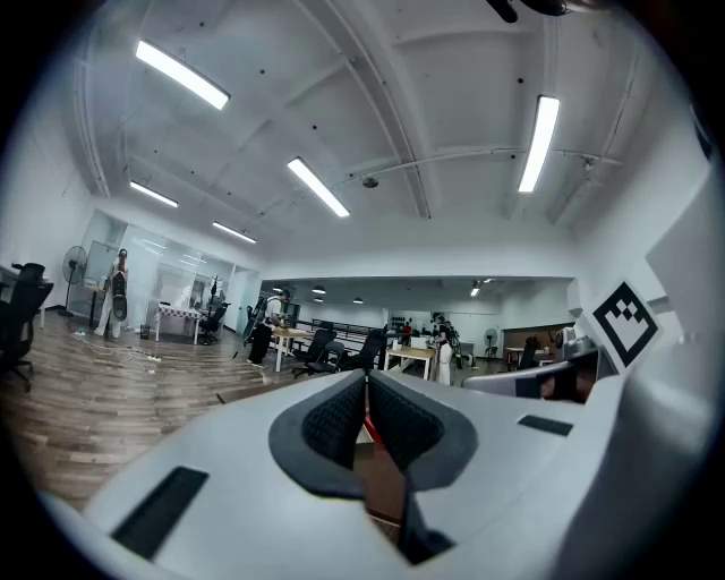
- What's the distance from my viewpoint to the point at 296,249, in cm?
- About 477 cm
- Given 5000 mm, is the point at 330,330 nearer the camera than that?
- Yes
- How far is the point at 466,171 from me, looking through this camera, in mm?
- About 2080 mm
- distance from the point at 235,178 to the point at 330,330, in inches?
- About 153 in
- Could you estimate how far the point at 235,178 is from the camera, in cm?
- About 276 cm
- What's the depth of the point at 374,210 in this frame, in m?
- About 3.44 m
